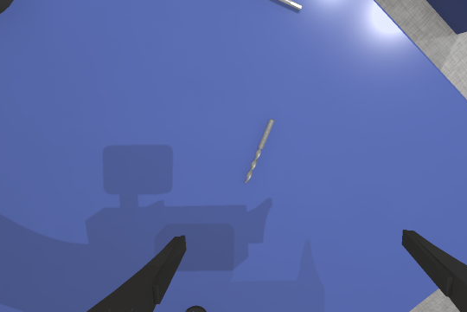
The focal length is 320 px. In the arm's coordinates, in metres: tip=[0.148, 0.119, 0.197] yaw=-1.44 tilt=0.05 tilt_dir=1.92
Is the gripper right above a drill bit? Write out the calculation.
Drill bit: pixel (260, 147)
Where the gripper would land: (288, 152)
Error right in the image ≈ -0.026 m
Error up in the image ≈ 0.005 m
Image right, in the arm's axes = (cos(yaw), sin(yaw)) = (cos(-1.44), sin(-1.44)) = (0.130, -0.991)
Image up, in the arm's axes = (-sin(yaw), cos(yaw)) = (0.991, 0.130)
Move = error right × image right + error up × image up = -0.026 × (0.130, -0.991) + 0.005 × (0.991, 0.130) = (0.002, 0.026) m
New position = tip + move = (0.148, 0.119) + (0.002, 0.026) = (0.150, 0.145) m
Distance to move = √(0.002² + 0.026²) = 0.026 m
Lined up (within 0.02 m)? 0.026 ≥ 0.02, so no
